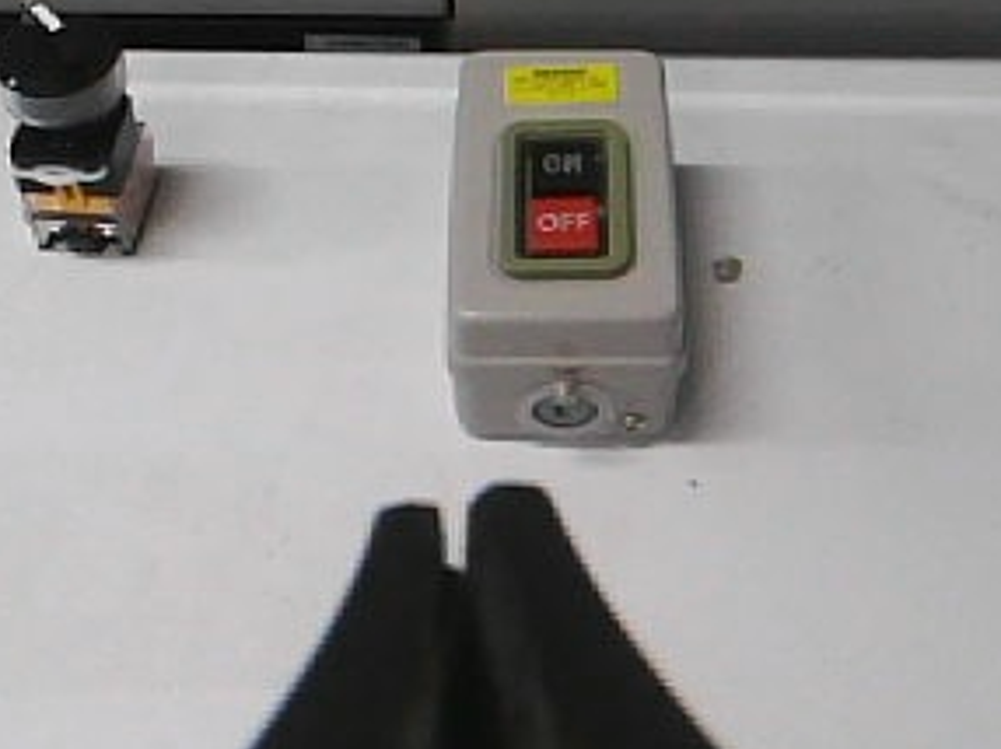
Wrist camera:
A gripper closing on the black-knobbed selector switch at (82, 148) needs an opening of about 1.3 inches.
